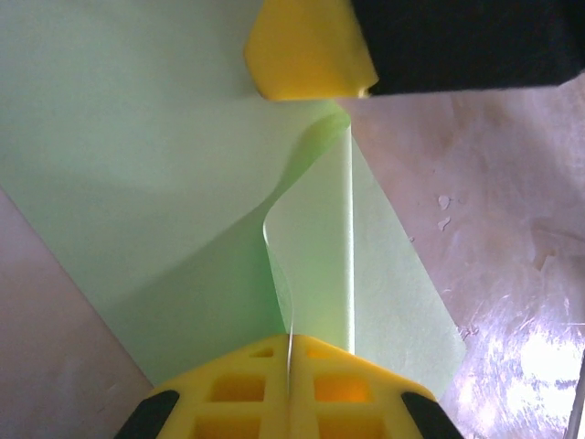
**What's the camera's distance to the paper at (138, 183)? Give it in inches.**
3.4 inches

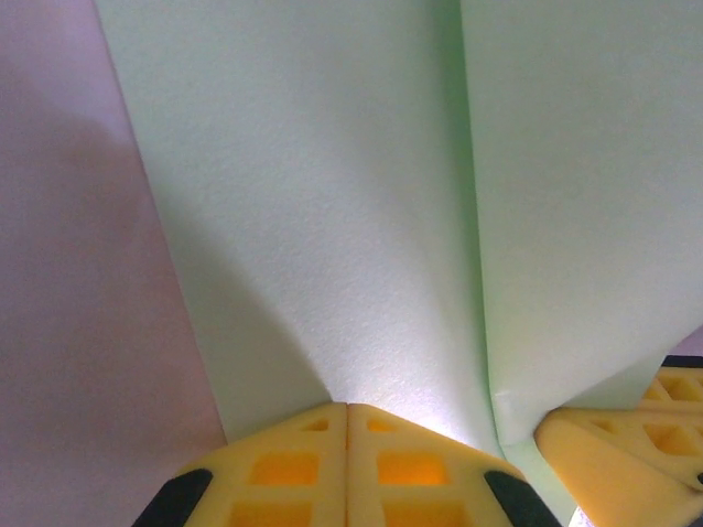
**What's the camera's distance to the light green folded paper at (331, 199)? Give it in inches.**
2.9 inches

